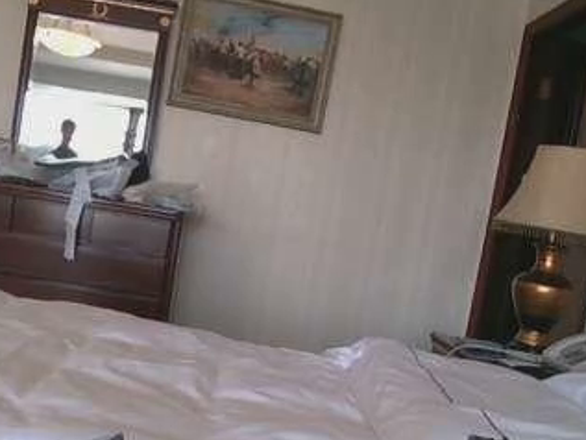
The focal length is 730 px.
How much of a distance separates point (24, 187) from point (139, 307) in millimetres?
750

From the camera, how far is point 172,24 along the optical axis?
377.8 cm

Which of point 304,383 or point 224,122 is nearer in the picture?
point 304,383

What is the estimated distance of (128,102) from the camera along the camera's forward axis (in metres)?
3.72

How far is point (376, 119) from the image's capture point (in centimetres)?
389.7

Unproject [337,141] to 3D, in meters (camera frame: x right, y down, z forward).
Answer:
(0.229, -0.407, 3.881)

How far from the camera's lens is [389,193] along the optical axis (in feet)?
12.83

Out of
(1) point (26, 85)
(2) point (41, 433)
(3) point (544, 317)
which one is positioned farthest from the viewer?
(1) point (26, 85)

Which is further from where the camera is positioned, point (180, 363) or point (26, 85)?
point (26, 85)

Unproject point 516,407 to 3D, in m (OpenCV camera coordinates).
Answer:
(0.406, 0.343, 1.308)

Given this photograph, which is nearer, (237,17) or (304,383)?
(304,383)

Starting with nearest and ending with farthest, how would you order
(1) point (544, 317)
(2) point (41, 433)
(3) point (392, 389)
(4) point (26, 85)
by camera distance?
(2) point (41, 433)
(3) point (392, 389)
(1) point (544, 317)
(4) point (26, 85)

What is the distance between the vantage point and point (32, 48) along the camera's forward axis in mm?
3667

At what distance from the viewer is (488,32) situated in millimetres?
3943

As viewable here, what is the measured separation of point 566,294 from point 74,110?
2498mm

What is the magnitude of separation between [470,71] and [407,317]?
53.01 inches

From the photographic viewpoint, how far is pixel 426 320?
3942mm

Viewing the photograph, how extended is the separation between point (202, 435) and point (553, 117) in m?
3.28

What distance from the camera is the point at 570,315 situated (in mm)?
2742

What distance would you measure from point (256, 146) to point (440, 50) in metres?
1.10

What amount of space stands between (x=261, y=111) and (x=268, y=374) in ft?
8.20

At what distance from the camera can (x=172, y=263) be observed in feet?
10.91

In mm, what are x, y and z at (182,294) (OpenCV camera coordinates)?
(-592, 401, 3816)
